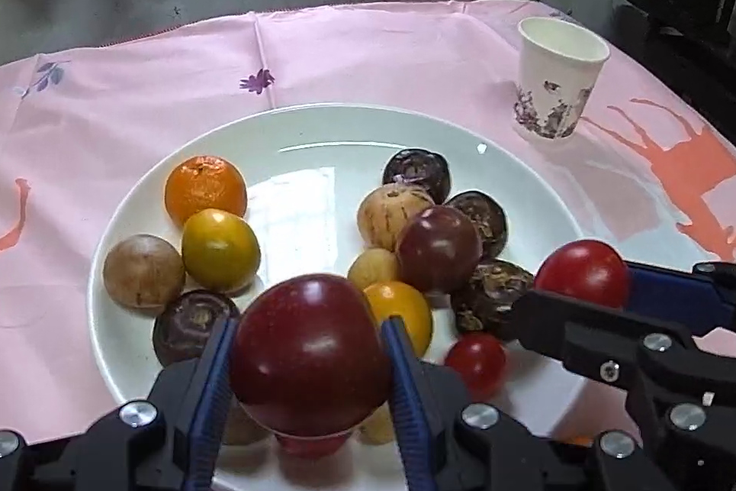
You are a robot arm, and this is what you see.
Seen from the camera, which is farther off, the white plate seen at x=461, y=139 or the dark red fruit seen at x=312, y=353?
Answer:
the white plate
